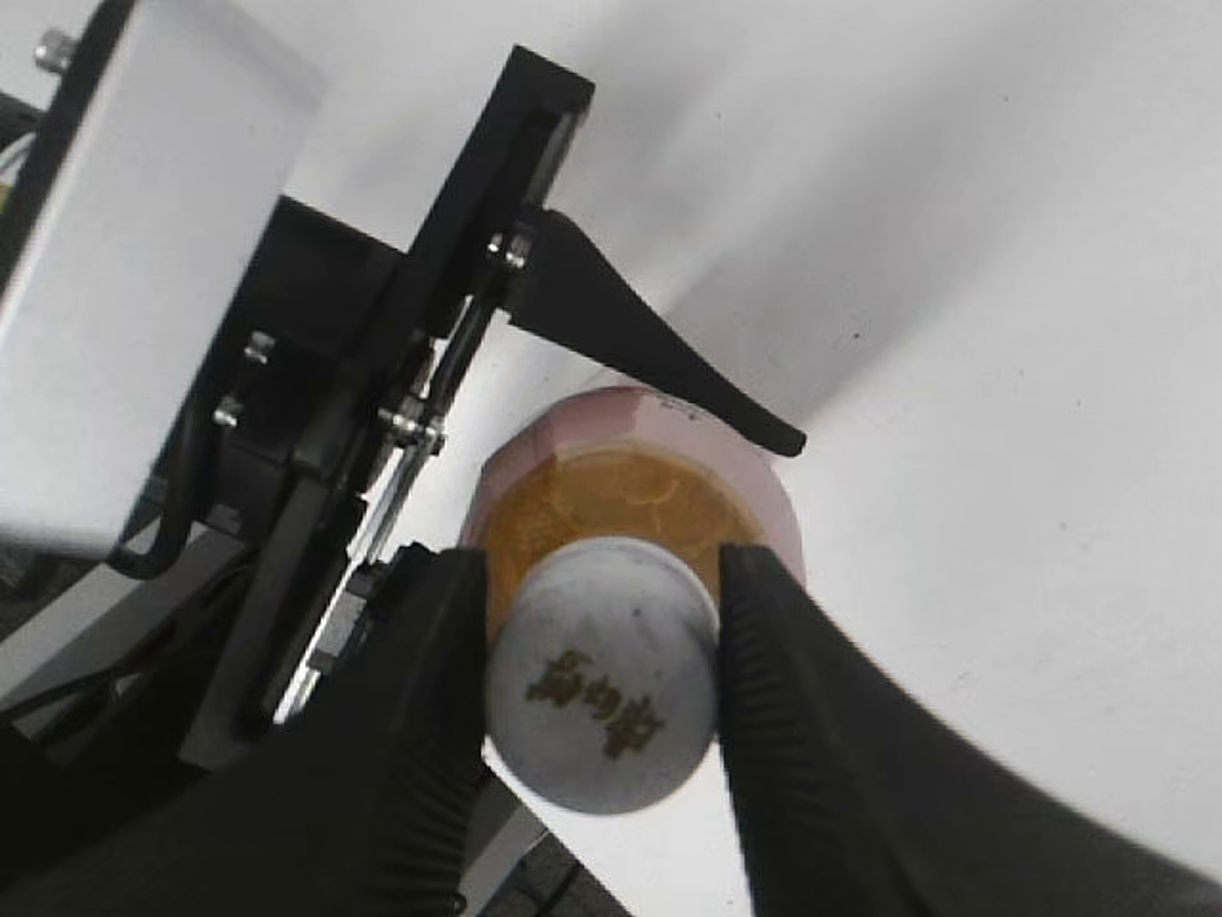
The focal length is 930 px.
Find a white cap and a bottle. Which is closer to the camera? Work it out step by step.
White cap: pixel (604, 650), depth ≈ 10.7 cm
Bottle: pixel (604, 511), depth ≈ 14.5 cm
Compare the depths: 10.7 < 14.5
Closer to the camera: white cap
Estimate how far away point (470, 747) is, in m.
0.103
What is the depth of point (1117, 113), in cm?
29.7
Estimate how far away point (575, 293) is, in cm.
18.0
